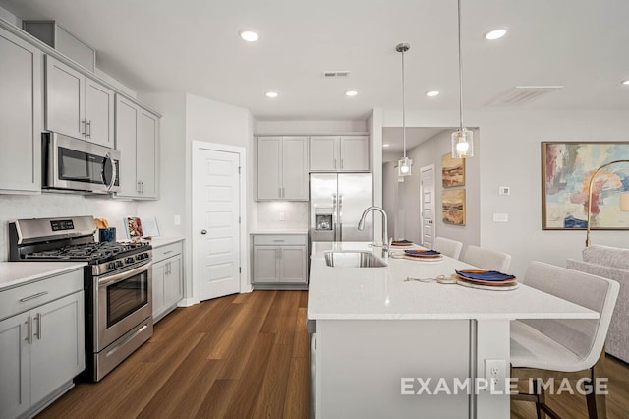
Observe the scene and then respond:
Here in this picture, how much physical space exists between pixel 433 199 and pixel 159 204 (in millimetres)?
4975

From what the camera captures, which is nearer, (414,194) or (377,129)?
(377,129)

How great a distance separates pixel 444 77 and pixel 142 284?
3708 mm

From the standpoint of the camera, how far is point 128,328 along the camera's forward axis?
255cm

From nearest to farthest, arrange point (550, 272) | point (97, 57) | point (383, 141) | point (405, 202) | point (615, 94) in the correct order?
point (550, 272) → point (97, 57) → point (615, 94) → point (383, 141) → point (405, 202)

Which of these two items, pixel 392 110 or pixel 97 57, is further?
pixel 392 110

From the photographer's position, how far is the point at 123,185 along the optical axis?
318 cm

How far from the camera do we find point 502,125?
15.2 feet

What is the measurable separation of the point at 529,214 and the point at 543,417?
3542 millimetres

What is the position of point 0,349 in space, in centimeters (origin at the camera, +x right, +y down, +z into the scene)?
(-160, 71, 160)

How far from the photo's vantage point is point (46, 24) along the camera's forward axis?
244cm

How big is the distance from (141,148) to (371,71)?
264 cm

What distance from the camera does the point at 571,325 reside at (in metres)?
1.46

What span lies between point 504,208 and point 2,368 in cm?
536

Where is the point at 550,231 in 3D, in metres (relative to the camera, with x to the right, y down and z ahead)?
(3.44, 0.32, 4.59)

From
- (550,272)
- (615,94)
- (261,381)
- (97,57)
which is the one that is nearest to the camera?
(550,272)

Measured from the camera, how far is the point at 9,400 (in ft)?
5.37

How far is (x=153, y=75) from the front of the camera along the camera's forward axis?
3.42 metres

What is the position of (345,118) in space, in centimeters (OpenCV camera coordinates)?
(50, -146, 505)

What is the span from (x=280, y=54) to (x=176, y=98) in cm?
176

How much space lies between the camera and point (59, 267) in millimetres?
2010

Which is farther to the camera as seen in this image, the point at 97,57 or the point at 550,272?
the point at 97,57

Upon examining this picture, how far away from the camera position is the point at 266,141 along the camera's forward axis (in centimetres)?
492
